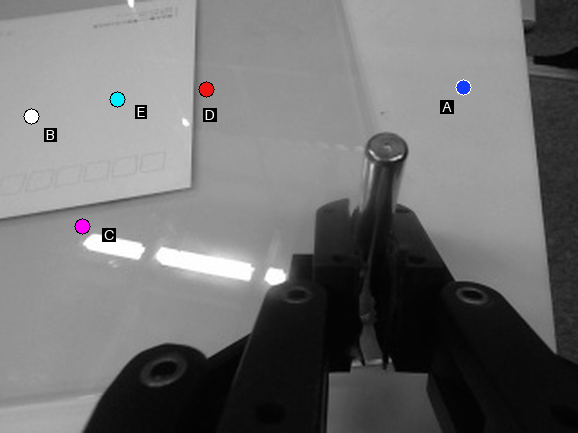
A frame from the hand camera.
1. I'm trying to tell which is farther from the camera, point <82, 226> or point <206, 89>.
point <206, 89>
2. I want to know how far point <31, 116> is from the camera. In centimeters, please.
17.9 centimetres
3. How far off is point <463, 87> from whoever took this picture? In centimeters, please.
16.1 centimetres
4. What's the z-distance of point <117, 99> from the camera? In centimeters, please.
17.8 centimetres
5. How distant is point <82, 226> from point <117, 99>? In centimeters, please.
6.5 centimetres
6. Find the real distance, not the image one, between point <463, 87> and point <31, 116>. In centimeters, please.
18.6 centimetres
